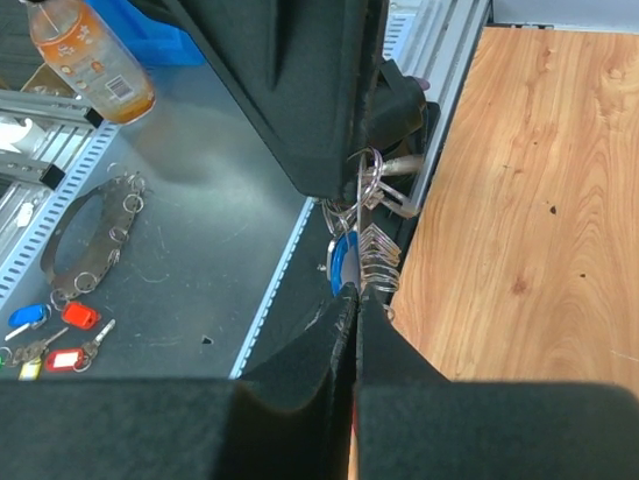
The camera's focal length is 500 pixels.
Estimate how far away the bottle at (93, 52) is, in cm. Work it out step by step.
Physical size ≈ 8.4 cm
Edge pixels: (63, 79), (114, 35)
Size in pixels = √((114 − 63)² + (79 − 35)²) = 67 px
Depth = focal length × physical size ÷ size in pixels = 500 × 8.4 ÷ 67 = 62.7 cm
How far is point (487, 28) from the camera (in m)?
0.65
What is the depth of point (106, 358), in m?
0.53
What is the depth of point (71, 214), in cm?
64.9
